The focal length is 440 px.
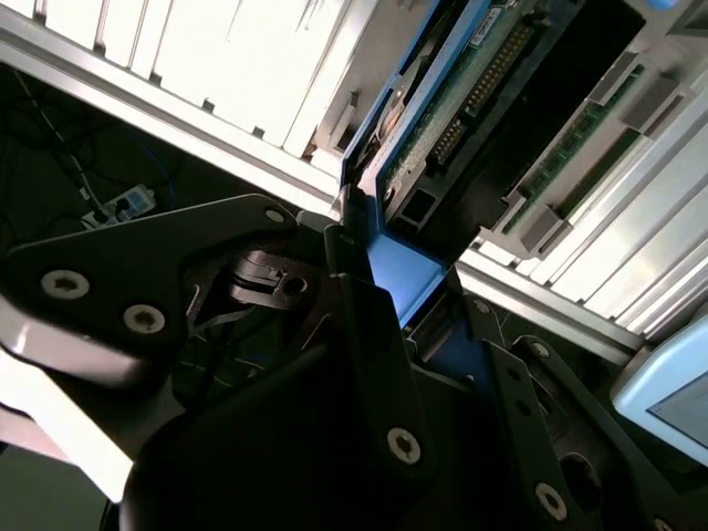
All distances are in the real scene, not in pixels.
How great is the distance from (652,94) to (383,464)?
1.089 ft

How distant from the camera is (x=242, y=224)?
10.1 centimetres

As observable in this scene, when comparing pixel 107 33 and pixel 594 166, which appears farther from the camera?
pixel 594 166

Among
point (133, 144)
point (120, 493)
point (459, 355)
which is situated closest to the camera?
point (120, 493)

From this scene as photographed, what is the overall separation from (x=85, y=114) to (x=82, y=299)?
4.355ft

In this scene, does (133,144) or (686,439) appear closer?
(686,439)

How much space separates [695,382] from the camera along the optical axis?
15.70 inches

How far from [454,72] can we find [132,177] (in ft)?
4.23

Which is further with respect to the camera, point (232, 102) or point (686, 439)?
point (686, 439)

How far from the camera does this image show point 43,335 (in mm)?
62

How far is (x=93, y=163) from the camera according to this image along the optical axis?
1208 millimetres

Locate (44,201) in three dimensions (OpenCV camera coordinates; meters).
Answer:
(-0.897, -0.179, 1.263)

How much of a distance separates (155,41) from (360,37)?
140 millimetres

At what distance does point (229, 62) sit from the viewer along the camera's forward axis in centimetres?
30.2

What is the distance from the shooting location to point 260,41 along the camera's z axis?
0.29m

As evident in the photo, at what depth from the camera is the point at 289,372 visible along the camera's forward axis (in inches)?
3.06

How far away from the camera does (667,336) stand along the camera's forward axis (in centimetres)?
41.3

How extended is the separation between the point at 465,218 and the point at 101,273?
87 millimetres

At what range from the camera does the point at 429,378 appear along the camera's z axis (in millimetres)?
92

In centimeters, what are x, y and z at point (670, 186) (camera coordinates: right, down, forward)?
(25.1, -6.1, 34.1)

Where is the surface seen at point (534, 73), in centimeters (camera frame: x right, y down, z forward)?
(4.1, -4.3, 9.9)

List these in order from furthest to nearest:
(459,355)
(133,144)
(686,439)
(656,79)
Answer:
(133,144) → (686,439) → (656,79) → (459,355)

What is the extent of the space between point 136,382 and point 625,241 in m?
0.40
